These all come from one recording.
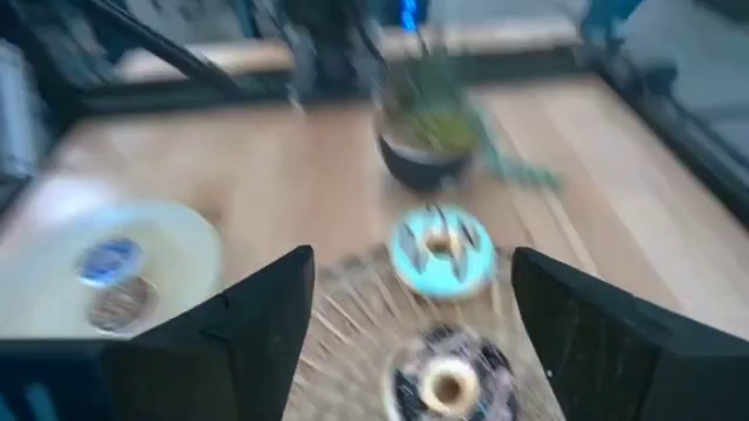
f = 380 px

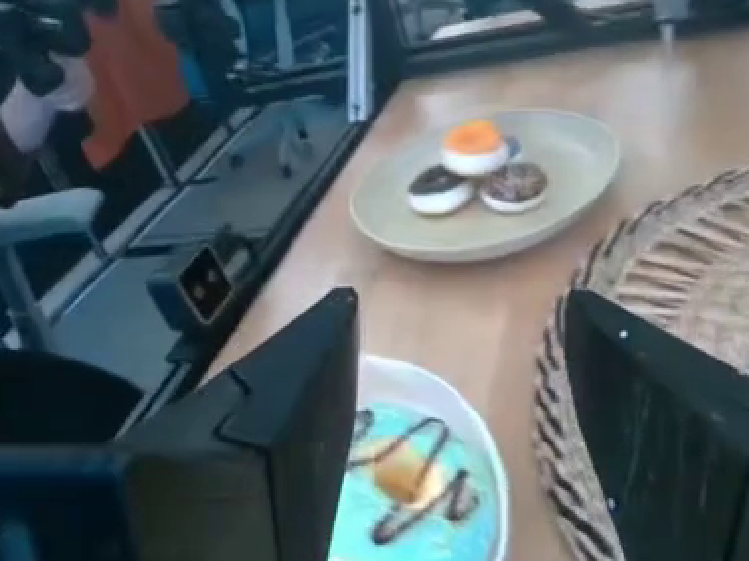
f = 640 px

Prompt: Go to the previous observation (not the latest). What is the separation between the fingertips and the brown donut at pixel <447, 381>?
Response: 15.2 cm

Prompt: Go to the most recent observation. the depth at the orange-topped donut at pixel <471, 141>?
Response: 46.0 cm

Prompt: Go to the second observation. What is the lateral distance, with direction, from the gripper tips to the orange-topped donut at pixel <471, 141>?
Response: right 4.7 cm

